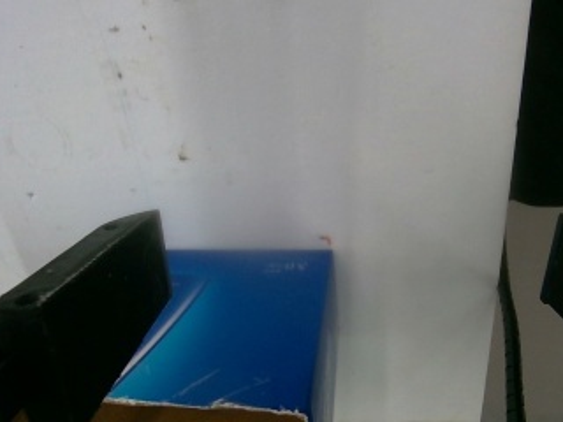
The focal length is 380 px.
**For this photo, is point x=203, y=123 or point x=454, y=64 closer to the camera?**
point x=454, y=64

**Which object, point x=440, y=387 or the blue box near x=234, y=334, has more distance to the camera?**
point x=440, y=387

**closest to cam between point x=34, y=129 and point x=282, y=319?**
point x=282, y=319

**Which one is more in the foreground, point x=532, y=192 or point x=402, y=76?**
point x=402, y=76

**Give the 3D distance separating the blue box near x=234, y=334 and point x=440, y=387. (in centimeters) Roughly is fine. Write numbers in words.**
twenty-five centimetres

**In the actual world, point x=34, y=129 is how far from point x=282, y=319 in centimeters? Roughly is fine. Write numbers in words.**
twenty-six centimetres

